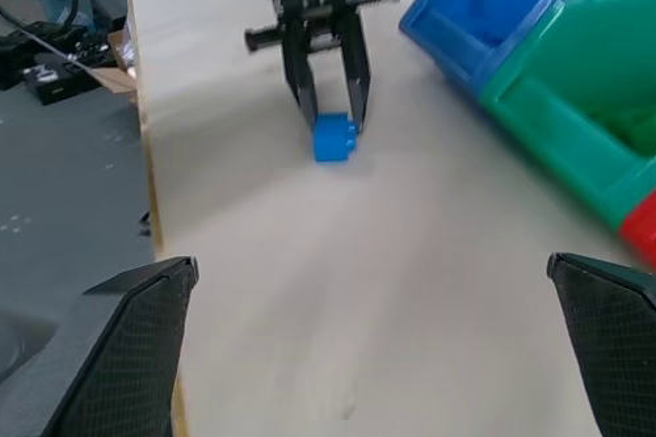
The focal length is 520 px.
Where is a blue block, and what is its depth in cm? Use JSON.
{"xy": [333, 135], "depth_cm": 29.4}
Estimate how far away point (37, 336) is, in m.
0.38
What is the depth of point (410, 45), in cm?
41.0
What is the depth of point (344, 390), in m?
0.19
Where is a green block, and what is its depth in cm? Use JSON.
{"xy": [592, 125], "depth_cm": 23.6}
